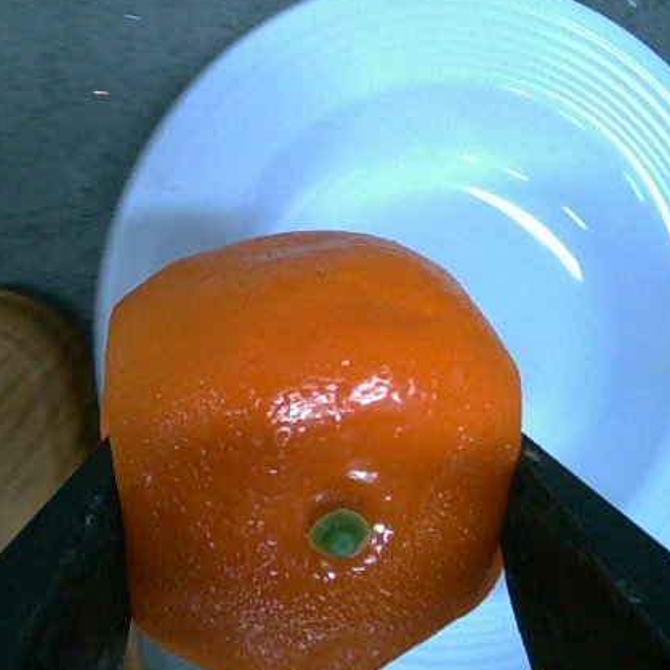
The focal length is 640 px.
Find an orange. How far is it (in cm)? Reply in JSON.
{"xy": [313, 401], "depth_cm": 8.2}
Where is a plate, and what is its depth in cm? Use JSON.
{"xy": [473, 121], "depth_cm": 20.7}
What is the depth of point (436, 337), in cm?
8.8
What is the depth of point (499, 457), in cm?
8.9
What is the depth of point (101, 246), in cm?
20.5
